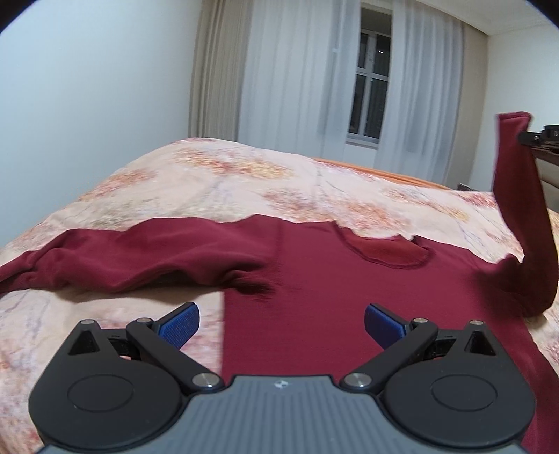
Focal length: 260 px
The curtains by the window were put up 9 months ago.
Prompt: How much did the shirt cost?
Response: The photo doesn't show what the shirt cost, so I can't tell.

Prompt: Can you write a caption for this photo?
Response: A dark red shirt is spread out on a floral-patterned surface in front of a curtained window.

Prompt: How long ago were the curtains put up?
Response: 9 months ago

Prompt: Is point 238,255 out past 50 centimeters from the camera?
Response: no

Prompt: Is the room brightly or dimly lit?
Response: Brightly lit

